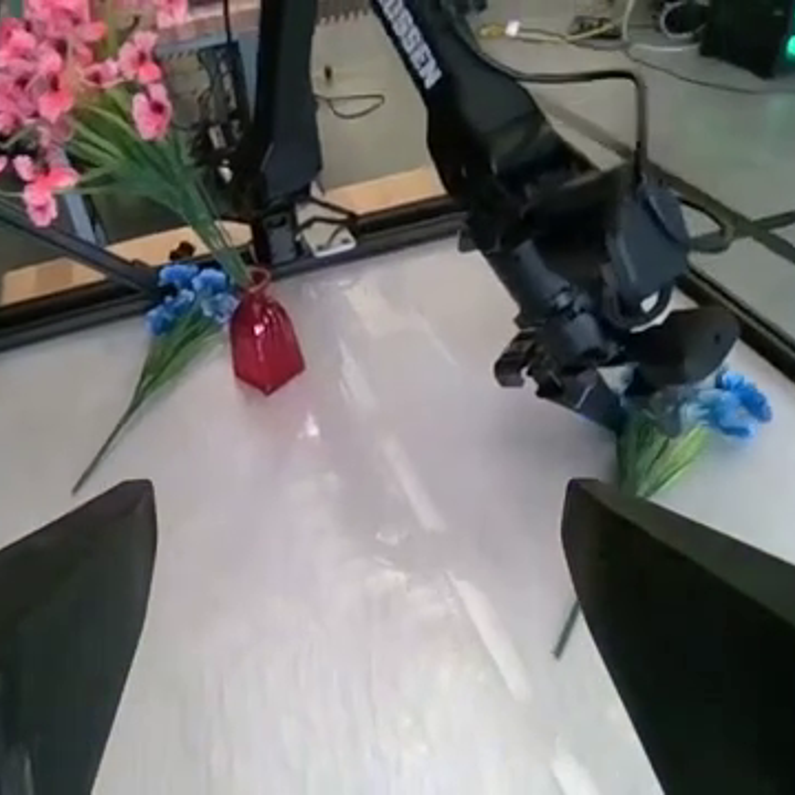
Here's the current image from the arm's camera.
- In which direction and by how much should the end effector translate sideways to align with the pink bloom at (149, 102)? In inches, please.
- 4.3 inches left
- What distance along the pointing axis separates the jaws from the pink bloom at (149, 102)? In inches, please.
- 16.2 inches
- Measure how far the pink bloom at (149, 102) sits above or below the gripper's centerline in the wrist view. In inches, please.
- 2.8 inches up
